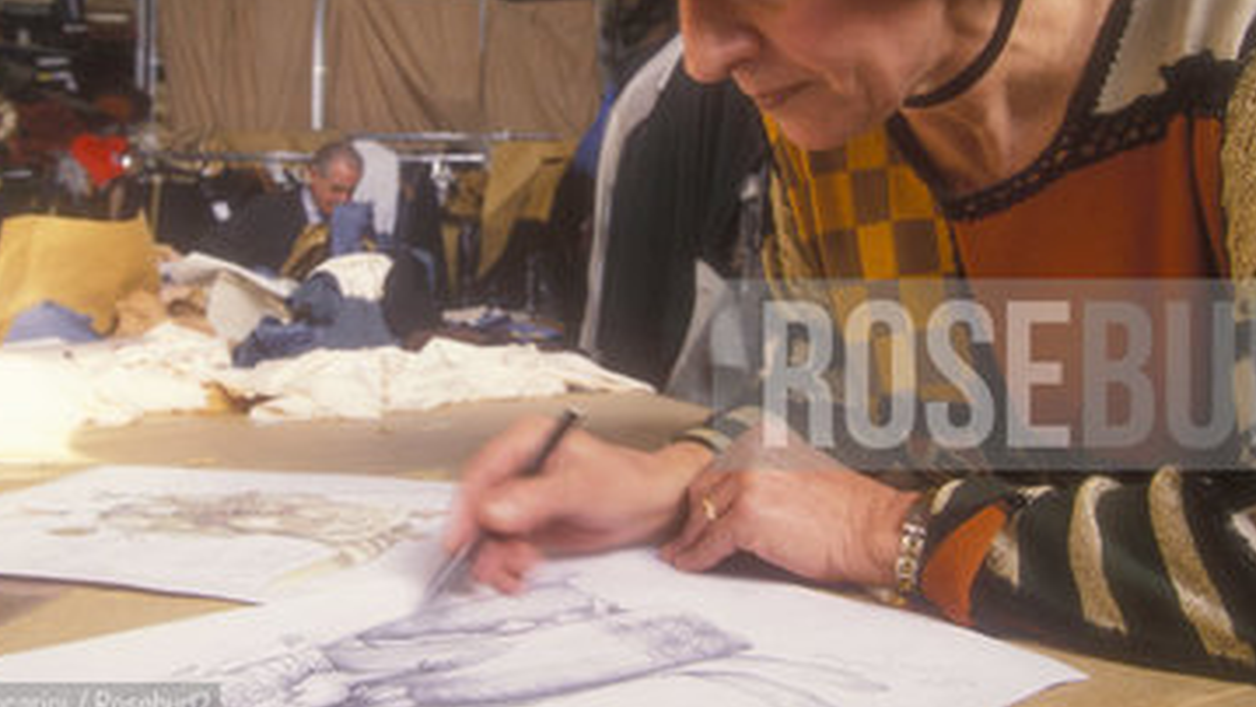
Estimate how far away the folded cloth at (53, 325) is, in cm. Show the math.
Opposite edges: (3, 337), (102, 337)
True size ≈ 13.5 cm
Apparent size = 102 − 3 = 99 px
Focal length ≈ 1060 px
Depth = focal length × true size / apparent size = 1060 × 13.5 / 99 = 144.5 cm
